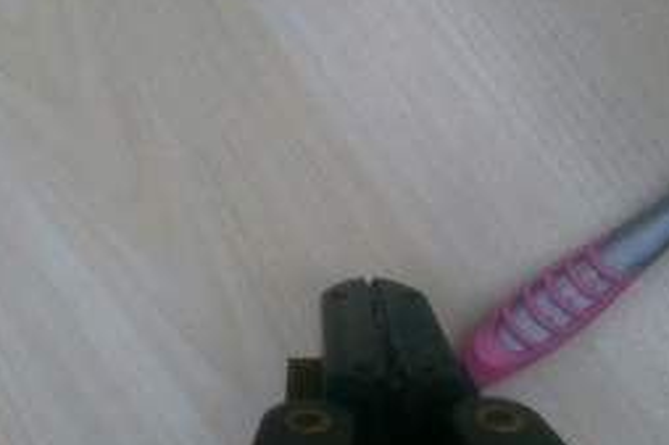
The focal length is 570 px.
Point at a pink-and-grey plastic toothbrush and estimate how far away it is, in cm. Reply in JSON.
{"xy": [538, 319], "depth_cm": 10.9}
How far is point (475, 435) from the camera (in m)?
0.067
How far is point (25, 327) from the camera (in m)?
0.136
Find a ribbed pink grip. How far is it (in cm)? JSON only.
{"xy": [564, 296], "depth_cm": 10.9}
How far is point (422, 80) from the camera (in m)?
0.125
